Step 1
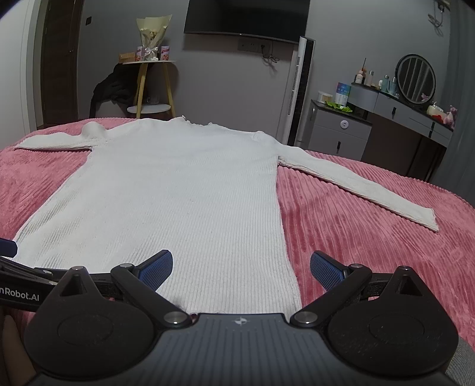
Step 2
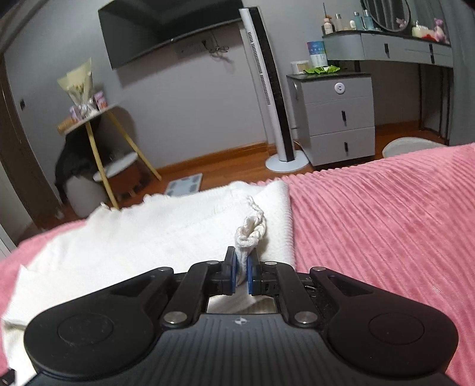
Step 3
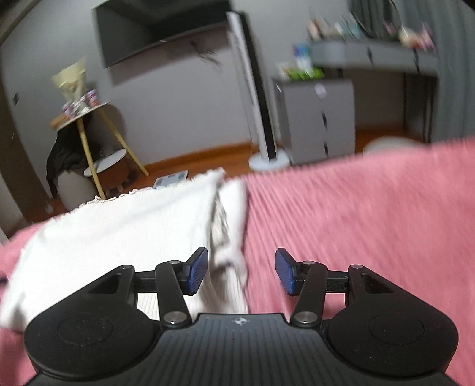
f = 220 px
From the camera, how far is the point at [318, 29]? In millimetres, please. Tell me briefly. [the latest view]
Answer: 1017 mm.
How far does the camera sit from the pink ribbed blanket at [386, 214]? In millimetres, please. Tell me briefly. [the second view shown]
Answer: That's 185 mm.
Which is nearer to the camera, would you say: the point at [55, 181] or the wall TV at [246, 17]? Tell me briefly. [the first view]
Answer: It's the point at [55, 181].
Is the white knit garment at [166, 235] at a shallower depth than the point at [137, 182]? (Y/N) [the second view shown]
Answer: Y.
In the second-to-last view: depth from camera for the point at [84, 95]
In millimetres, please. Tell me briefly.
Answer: I'd estimate 1065 mm.
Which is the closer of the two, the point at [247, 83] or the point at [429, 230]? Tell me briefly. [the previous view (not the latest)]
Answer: The point at [429, 230] sits closer.
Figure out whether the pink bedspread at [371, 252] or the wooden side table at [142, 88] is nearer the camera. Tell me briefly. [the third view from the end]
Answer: The pink bedspread is nearer the lens.
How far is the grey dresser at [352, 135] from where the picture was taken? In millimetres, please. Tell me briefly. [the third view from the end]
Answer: Somewhere near 1277 mm.
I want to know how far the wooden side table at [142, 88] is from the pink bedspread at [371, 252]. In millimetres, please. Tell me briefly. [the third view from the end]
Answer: Close to 1734 mm.
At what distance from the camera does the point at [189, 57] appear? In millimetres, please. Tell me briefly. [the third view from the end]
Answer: Approximately 1588 mm.
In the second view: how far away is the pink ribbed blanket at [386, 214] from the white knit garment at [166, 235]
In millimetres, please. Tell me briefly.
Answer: That's roughly 235 mm.
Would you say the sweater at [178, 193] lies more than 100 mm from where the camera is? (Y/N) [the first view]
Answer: Y.
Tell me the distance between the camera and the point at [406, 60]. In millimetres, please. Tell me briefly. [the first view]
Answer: I'd say 1107 mm.
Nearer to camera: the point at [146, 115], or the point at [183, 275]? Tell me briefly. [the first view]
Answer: Pretty sure it's the point at [183, 275].
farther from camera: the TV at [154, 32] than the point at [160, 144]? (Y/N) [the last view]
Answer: N.
